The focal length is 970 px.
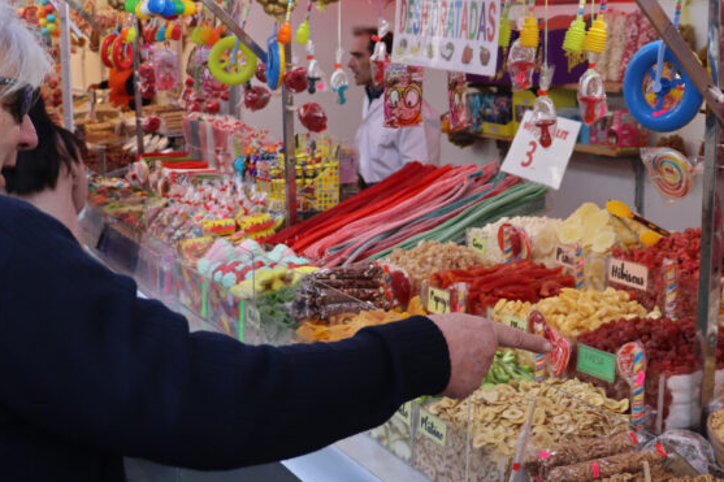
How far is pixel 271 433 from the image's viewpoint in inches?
44.4

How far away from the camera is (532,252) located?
3.19 metres

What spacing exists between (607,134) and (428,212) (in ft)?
10.1

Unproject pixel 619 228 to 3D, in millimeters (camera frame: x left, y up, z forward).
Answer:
(-816, 40, 3129)

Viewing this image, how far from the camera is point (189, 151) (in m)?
5.76

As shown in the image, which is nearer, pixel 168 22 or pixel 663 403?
pixel 663 403

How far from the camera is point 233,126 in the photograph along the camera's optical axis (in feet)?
17.4

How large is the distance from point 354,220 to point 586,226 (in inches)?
40.2

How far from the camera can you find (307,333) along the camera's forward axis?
2.71 metres

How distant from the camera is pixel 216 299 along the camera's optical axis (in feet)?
10.7

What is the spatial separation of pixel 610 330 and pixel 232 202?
2.46m

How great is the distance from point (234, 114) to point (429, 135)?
2.78m

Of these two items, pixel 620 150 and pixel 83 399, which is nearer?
pixel 83 399

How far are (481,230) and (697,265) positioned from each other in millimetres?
997

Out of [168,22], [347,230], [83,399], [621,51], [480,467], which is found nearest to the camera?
[83,399]

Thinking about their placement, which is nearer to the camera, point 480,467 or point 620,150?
point 480,467

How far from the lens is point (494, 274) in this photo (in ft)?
9.46

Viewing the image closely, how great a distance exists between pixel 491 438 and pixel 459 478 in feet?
0.42

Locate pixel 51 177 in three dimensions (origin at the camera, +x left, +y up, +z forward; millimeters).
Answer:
(792, 162, 2446)

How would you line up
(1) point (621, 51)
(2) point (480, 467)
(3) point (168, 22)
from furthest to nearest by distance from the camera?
(1) point (621, 51)
(3) point (168, 22)
(2) point (480, 467)

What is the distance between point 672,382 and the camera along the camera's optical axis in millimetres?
2141

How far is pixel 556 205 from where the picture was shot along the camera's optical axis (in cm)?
698

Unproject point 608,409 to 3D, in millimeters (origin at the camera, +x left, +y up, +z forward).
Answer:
(-539, -371, 2139)
